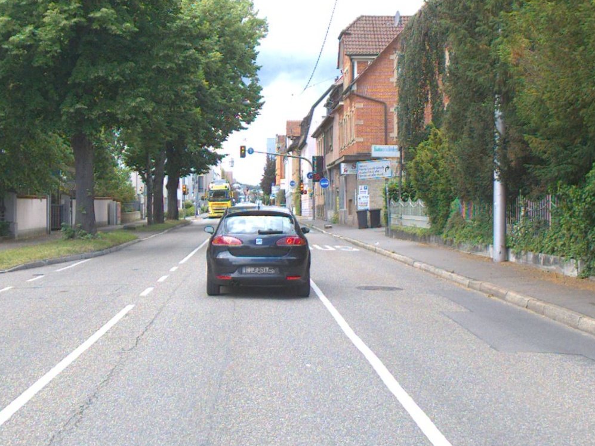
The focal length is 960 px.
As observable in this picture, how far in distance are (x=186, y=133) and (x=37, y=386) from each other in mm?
56466

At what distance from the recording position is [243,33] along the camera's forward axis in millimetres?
64123

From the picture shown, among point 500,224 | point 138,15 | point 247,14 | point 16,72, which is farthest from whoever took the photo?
point 247,14

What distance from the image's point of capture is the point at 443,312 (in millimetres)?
14146

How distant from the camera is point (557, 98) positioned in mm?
13257

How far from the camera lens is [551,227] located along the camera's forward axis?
20.6 meters

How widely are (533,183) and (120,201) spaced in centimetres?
5126

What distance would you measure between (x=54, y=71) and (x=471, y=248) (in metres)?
16.1

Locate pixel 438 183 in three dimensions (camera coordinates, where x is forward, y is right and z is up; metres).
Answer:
(30.70, 4.47, 1.19)

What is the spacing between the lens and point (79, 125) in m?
32.3

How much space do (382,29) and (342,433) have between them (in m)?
55.6

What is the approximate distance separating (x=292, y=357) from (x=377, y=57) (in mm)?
50235

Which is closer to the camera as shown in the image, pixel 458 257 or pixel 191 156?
pixel 458 257

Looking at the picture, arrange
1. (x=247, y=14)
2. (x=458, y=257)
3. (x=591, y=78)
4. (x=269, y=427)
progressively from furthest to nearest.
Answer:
(x=247, y=14) → (x=458, y=257) → (x=591, y=78) → (x=269, y=427)

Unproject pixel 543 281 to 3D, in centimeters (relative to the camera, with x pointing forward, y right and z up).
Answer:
(1746, 440, -100)

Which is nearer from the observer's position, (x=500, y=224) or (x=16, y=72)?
(x=500, y=224)

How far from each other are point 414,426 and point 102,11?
24.7 meters

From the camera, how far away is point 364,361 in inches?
378

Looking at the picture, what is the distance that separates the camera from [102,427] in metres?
6.76

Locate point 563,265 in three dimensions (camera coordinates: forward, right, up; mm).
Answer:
(19286, 5231, -788)

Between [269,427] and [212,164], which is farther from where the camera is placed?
[212,164]

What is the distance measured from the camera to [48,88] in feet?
111

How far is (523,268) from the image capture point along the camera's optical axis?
68.6ft
